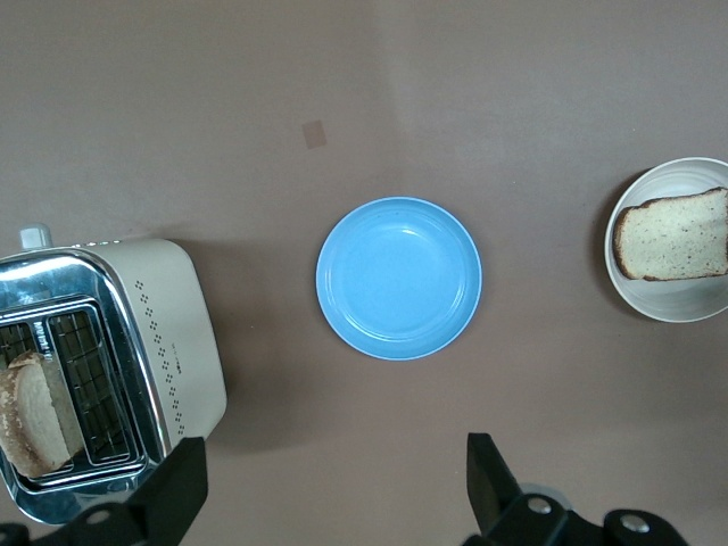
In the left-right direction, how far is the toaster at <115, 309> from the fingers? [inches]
Left: 8.1 inches.

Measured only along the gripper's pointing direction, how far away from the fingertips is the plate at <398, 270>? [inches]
~15.2 inches.

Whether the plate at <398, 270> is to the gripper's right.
Yep.

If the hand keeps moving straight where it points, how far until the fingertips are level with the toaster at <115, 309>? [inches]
~8.3 inches.

